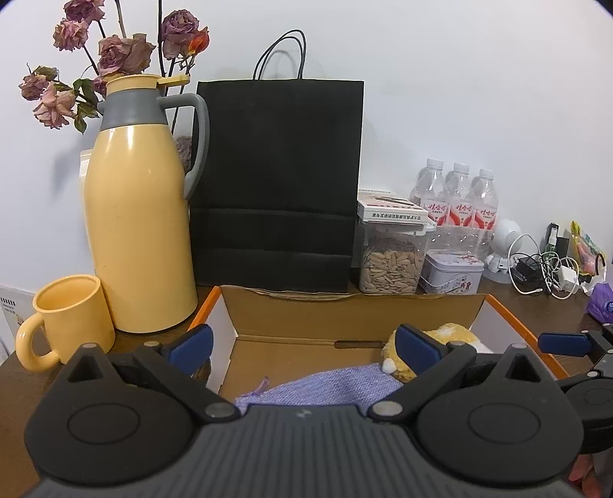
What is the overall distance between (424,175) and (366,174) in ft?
0.369

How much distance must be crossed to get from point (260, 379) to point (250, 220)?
24.1 cm

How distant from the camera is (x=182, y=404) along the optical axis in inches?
2.42

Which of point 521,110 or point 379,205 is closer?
point 379,205

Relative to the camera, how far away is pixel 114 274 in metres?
0.281

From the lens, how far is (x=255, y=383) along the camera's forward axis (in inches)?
10.38

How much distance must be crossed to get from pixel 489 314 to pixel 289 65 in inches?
20.18

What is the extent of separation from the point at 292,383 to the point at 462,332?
176 millimetres

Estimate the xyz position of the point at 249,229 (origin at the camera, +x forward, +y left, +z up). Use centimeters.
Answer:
(43.0, 8.6, 4.0)

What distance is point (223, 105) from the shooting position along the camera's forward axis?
0.375 meters

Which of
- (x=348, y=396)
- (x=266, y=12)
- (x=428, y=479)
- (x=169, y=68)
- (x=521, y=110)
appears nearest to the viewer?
(x=428, y=479)

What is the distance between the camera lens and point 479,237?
50.3 centimetres

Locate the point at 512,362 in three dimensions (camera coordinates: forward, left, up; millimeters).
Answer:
(73, -70, -36)

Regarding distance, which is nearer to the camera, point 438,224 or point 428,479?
point 428,479

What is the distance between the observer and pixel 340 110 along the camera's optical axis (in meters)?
0.366

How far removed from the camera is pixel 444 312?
0.314 metres

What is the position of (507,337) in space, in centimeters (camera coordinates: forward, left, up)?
(25.3, -22.6, -9.2)

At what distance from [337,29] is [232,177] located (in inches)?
13.79

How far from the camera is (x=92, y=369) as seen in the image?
2.86 inches

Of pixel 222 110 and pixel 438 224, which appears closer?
pixel 222 110

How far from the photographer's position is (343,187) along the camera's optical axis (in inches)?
15.87

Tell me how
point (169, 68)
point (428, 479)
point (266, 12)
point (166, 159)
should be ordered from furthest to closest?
point (266, 12) → point (169, 68) → point (166, 159) → point (428, 479)

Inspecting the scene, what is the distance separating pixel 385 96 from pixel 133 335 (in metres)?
0.564
